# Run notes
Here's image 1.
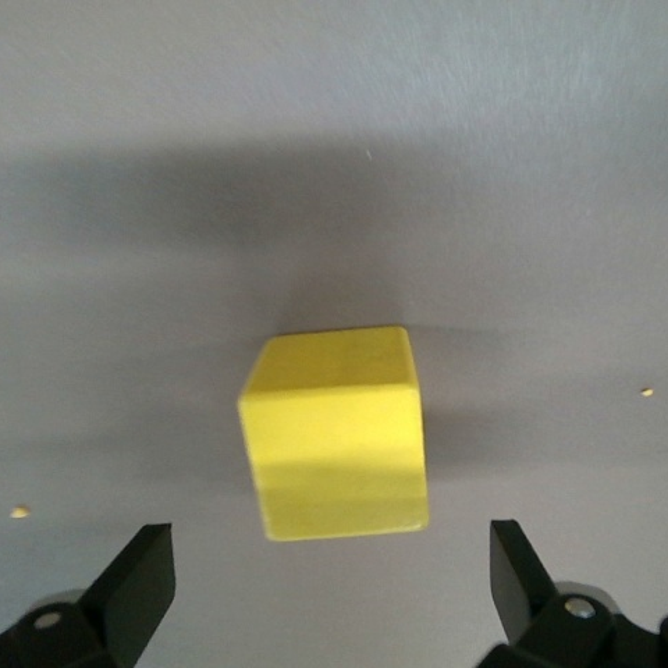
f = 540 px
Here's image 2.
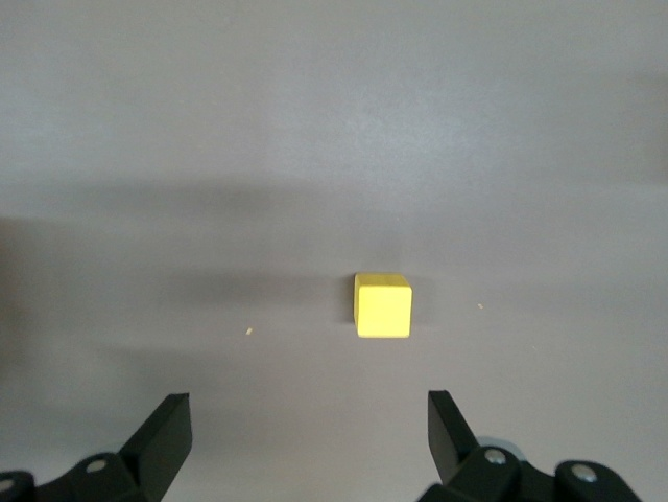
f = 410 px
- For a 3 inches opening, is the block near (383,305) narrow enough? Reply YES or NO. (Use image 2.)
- YES
